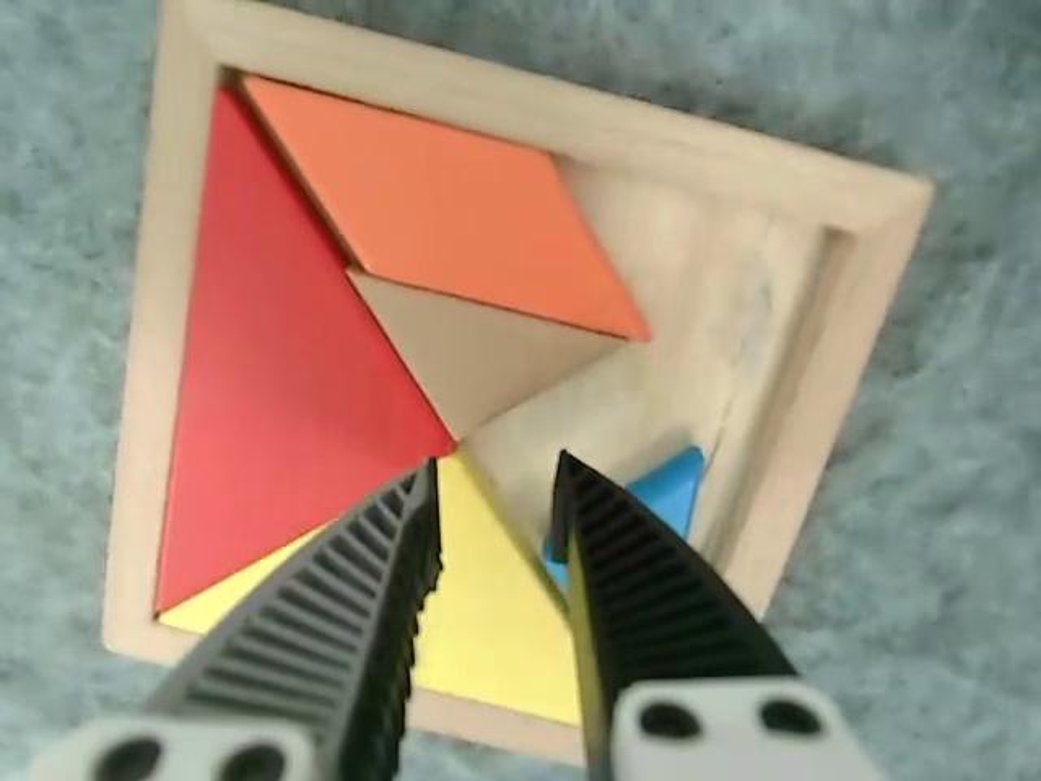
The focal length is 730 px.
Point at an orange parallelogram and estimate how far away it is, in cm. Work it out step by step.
Pixel: (441, 213)
Endpoints: (425, 288), (466, 130)
Span in pixels = sqrt((466 - 425)**2 + (288 - 130)**2) = 163 px
Physical span ~ 2.5 cm
Depth = focal length * physical span / span in pixels = 730 * 2.5 / 163 = 11.2 cm
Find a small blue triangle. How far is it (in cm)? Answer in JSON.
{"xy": [670, 485], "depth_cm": 13.1}
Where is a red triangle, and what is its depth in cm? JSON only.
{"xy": [278, 375], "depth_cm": 12.7}
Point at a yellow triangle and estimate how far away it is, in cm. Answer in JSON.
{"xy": [490, 637], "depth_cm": 14.3}
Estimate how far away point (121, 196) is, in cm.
13.0
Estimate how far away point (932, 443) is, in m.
0.13
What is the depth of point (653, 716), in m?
0.07
